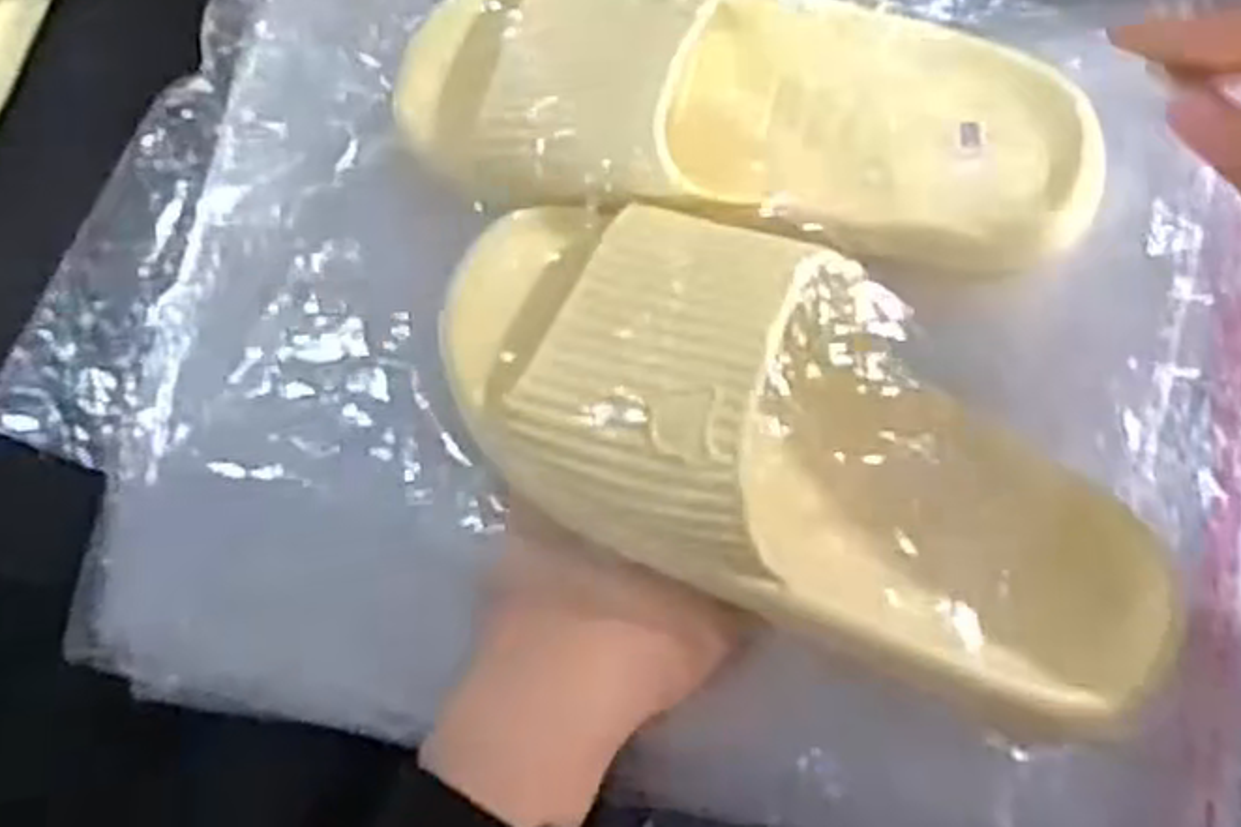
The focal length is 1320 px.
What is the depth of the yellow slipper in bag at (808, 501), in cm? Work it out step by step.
Edge pixels: (450, 284), (1181, 605)
True size ≈ 24.6 cm
Size in pixels = √((1181 - 450)² + (605 - 284)²) = 798 px
Distance = focal length × true size / size in pixels = 1320 × 24.6 / 798 = 40.7 cm
